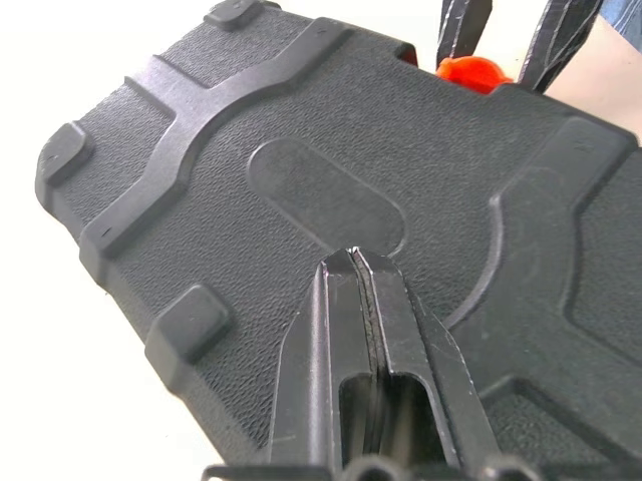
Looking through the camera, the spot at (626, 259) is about 4.2 in away.
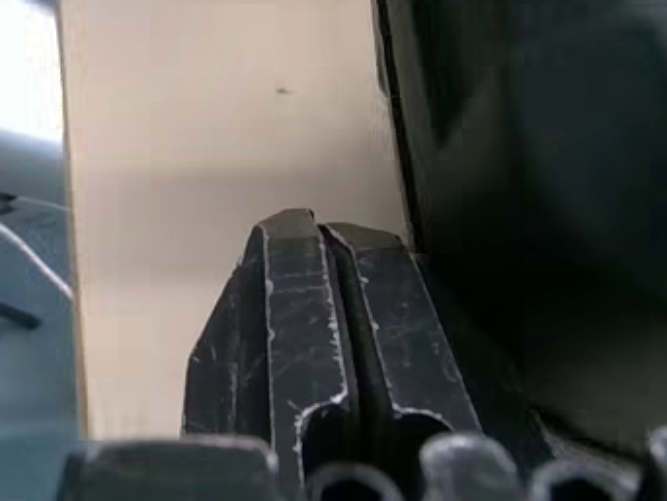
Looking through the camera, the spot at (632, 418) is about 3.2 in away.
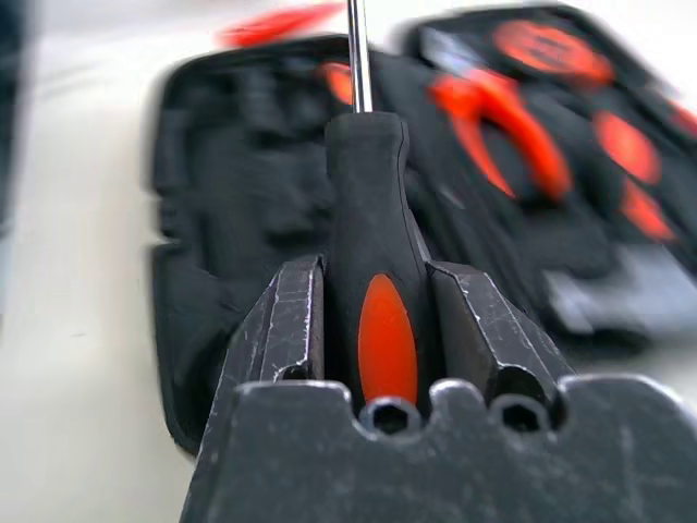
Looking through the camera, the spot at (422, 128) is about 9.1 in away.
